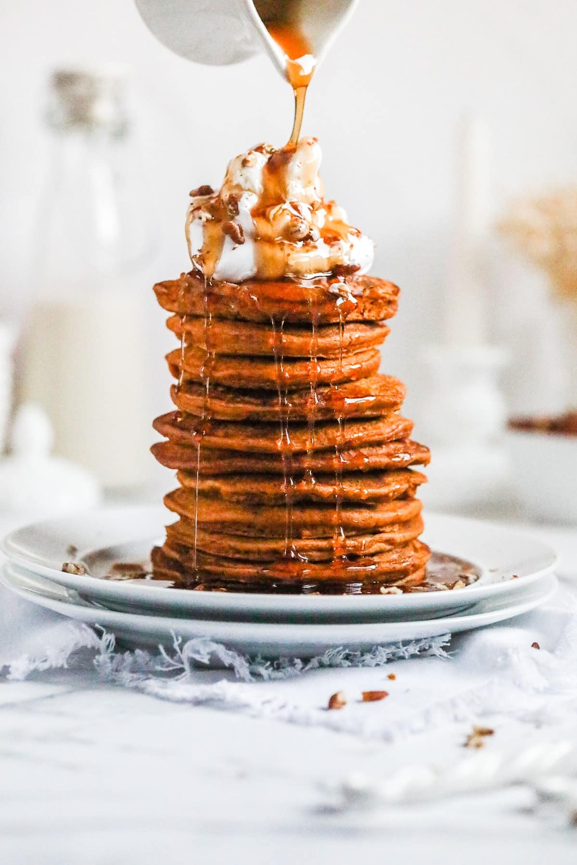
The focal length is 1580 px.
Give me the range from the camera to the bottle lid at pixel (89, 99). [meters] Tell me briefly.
In this image, the depth of the bottle lid at pixel (89, 99) is roughly 0.875 m.
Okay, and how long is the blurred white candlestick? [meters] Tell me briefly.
A ruler laid along the blurred white candlestick would read about 0.143 m.
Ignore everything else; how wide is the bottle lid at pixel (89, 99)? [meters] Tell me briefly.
The width across the bottle lid at pixel (89, 99) works out to 0.042 m.
